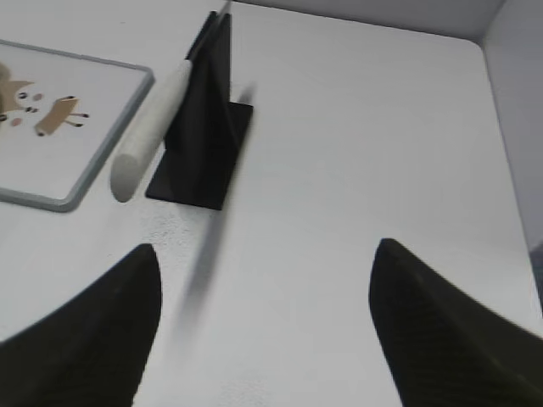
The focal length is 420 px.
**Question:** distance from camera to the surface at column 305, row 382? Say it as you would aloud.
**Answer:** Thirty-two centimetres.

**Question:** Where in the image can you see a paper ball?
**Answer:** Can't see any paper ball.

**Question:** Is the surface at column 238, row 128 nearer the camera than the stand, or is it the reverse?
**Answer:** The stand.

